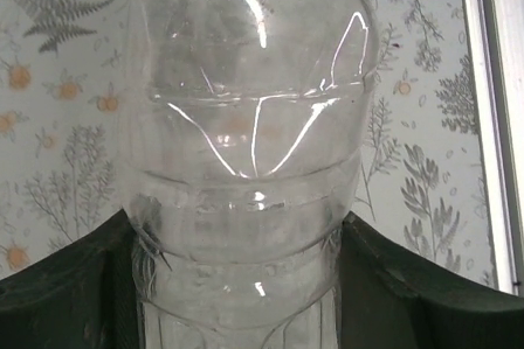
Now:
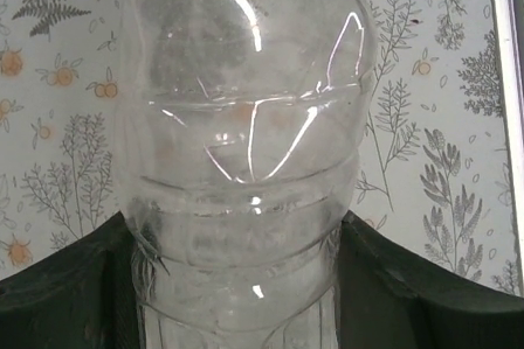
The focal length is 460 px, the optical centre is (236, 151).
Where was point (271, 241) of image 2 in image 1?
moved
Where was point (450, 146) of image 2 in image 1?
[429, 161]
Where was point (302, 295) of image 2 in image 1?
moved
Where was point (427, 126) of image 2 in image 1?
[407, 142]
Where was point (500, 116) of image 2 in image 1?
[475, 133]
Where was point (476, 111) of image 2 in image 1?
[453, 129]
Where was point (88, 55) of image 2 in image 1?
[92, 71]
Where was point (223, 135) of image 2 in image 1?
moved
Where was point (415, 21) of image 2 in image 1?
[396, 45]
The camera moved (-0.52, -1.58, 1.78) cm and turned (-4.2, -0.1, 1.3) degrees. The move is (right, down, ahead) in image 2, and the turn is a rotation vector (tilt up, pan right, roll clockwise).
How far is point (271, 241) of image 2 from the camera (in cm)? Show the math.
Same point in image 1: it moved, so can't triangulate
Estimated depth ~ 9.0 cm
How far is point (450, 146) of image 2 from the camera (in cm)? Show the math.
Same point in image 1: (429, 161)
Lens distortion: small
Without the rotation = (429, 161) rotated by (4.2, 0.1, -1.3) degrees = (430, 123)
Shift in y = 123 - 146 = -23 px
Pixels from centre = 123 - 151 = -28 px
Depth = (focal length * move down - pixels from centre * move ahead) / shift = (460 * (-1.58) - (-28) * 1.78) / (-23) = (-726.8 - (-49.84)) / (-23) = -676.96 / (-23) = 29.4 cm
